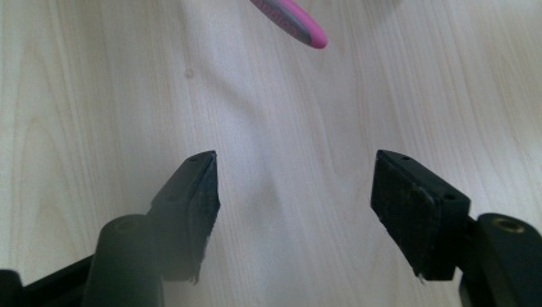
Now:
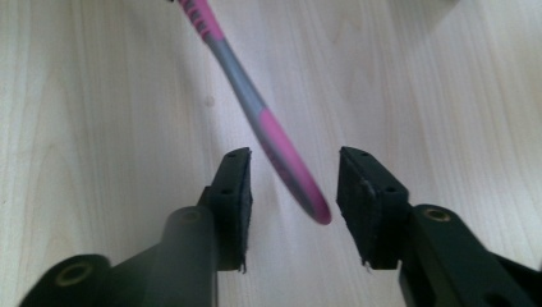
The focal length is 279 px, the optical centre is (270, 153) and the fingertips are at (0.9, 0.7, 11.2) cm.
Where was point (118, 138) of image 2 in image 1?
[101, 111]
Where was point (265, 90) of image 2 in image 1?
[242, 62]
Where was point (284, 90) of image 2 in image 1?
[260, 63]
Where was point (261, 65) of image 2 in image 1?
[237, 39]
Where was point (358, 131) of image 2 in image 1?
[335, 109]
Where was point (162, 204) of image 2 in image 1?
[150, 183]
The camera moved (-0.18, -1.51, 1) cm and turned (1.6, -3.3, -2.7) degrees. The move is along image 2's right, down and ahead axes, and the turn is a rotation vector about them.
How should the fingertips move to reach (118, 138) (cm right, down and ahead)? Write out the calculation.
In image 1: (101, 111)
Lens distortion: small
Without the rotation = (101, 111) rotated by (-1.6, 3.3, 2.7) degrees = (125, 113)
Disparity in y = 113 − 138 = -25 px
Pixels from centre = 113 − 153 = -40 px
Depth = (focal length × move down − pixels from centre × move ahead) / disparity = (279 × (-1.51) − (-40) × 1) / (-25) = (-421.29 − (-40)) / (-25) = -381.29 / (-25) = 15.3 cm
Right of the camera = (x − centre x) × depth / focal length = (118 − 270) × 15.3 / 279 = -8.3 cm
Down from the camera = (y − centre y) × depth / focal length = (138 − 153) × 15.3 / 279 = -0.8 cm
Offset = (right, down, depth) − fingertips = (-8.3, -0.8, 15.3) − (0.9, 0.7, 11.2) = (-9.2, -1.5, 4.1) cm
Between the fingers? no
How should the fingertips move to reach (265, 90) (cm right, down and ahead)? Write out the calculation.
In image 1: (242, 62)
Lens distortion: small
Without the rotation = (242, 62) rotated by (-1.6, 3.3, 2.7) degrees = (262, 70)
Disparity in y = 70 − 90 = -20 px
Pixels from centre = 70 − 153 = -83 px
Depth = (focal length × move down − pixels from centre × move ahead) / disparity = (279 × (-1.51) − (-83) × 1) / (-20) = (-421.29 − (-83)) / (-20) = -338.29 / (-20) = 16.9 cm
Right of the camera = (x − centre x) × depth / focal length = (265 − 270) × 16.9 / 279 = -0.3 cm
Down from the camera = (y − centre y) × depth / focal length = (90 − 153) × 16.9 / 279 = -3.8 cm
Offset = (right, down, depth) − fingertips = (-0.3, -3.8, 16.9) − (0.9, 0.7, 11.2) = (-1.2, -4.5, 5.7) cm
Between the fingers? no
